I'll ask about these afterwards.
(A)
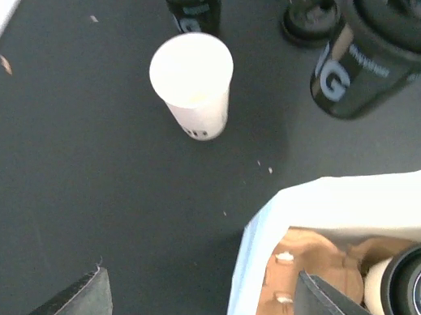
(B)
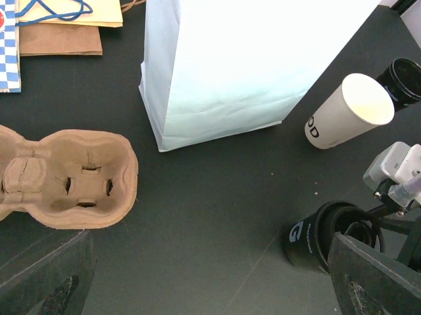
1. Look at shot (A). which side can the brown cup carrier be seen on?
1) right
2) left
1)
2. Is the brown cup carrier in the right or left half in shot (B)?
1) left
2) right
1)
